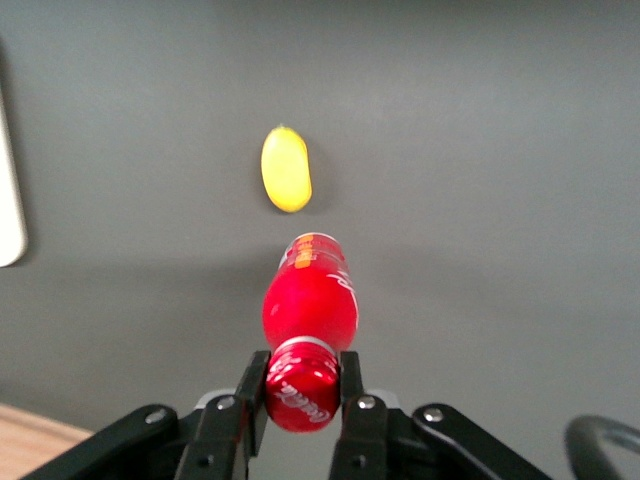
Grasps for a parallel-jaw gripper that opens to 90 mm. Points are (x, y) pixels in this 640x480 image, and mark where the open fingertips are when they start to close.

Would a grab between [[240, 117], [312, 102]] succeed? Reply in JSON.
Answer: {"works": false, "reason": "misses"}

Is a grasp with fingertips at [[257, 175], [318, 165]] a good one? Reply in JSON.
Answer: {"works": true}

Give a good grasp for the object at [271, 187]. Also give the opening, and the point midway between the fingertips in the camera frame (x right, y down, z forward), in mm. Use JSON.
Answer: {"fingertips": [[256, 172], [320, 168]], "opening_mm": 67, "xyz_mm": [-38, -73, 406]}

